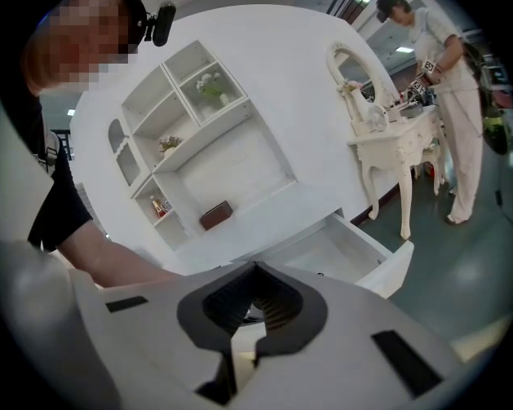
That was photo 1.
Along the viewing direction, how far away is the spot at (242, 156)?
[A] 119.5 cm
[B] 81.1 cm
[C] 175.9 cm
[B]

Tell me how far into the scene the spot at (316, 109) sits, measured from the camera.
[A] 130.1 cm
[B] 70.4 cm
[B]

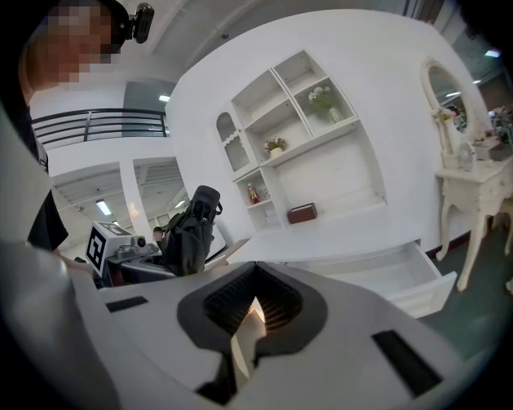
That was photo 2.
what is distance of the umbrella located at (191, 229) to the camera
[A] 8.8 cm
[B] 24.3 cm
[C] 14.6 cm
[C]

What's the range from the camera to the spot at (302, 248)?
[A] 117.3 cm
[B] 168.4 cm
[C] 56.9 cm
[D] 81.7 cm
[C]

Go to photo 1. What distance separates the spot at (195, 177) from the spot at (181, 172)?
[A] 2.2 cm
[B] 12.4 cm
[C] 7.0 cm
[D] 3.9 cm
[B]

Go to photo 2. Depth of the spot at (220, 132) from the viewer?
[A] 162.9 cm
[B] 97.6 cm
[B]

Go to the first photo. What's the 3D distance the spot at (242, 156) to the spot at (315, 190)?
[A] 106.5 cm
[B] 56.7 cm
[B]

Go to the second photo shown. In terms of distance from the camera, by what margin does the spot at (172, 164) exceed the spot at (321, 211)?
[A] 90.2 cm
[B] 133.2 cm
[B]

